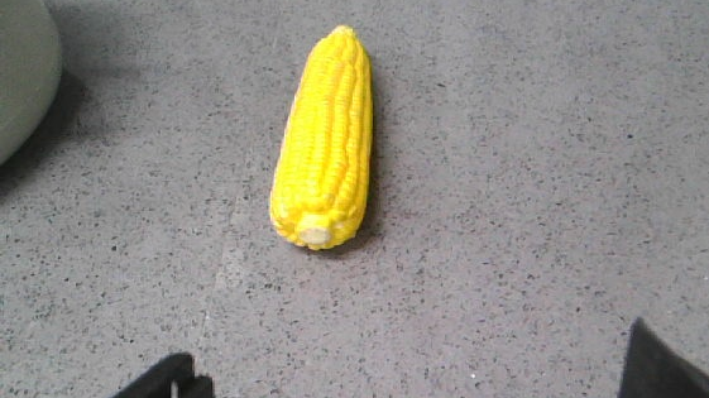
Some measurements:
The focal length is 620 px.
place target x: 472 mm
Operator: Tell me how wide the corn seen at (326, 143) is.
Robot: Approx. 5.1 cm
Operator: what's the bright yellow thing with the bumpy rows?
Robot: It's an ear of corn.
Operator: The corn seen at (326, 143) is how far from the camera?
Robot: Approx. 33.0 cm
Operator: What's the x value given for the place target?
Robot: 472 mm
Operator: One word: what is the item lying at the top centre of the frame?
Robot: Corn
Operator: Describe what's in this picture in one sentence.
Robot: A yellow ear of corn lies on a speckled grey surface, with part of a rounded grey-green object at the upper left and dark gripper tips at the bottom corners.
